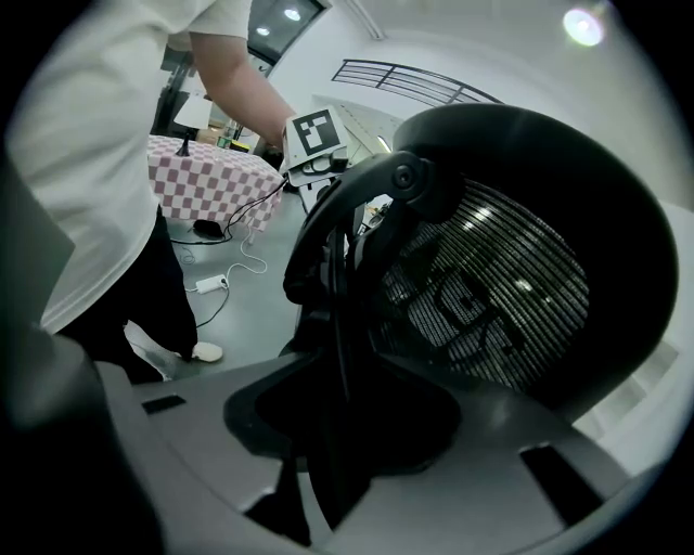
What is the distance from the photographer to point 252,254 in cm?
138.3

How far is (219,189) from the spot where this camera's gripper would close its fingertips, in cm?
126.9

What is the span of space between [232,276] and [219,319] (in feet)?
1.233

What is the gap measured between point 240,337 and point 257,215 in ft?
3.149

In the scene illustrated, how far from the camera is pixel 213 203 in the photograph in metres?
0.876

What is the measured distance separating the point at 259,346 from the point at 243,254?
33.60 inches

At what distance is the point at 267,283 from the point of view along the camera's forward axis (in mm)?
1252

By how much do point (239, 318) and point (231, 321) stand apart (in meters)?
0.054

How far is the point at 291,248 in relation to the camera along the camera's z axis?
5.906 ft

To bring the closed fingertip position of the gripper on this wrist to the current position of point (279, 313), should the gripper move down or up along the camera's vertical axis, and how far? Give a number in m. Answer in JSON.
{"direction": "down", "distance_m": 0.243}

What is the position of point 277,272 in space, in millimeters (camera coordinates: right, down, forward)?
(-630, -3, 1407)

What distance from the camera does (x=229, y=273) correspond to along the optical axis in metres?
1.089

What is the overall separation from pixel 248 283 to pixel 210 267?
1.041 feet

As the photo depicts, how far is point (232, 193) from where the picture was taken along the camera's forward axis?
3.094 ft

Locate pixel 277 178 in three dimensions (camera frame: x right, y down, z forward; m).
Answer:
(-0.544, -0.734, 1.115)

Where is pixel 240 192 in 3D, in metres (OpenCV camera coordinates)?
(-0.763, -0.575, 0.982)

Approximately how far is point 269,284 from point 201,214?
728mm

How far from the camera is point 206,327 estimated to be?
2.421 feet

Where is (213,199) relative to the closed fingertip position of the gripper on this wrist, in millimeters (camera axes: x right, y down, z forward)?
(-889, -541, 757)

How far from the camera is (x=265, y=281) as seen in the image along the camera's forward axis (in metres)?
1.256

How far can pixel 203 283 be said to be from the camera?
2.897 ft
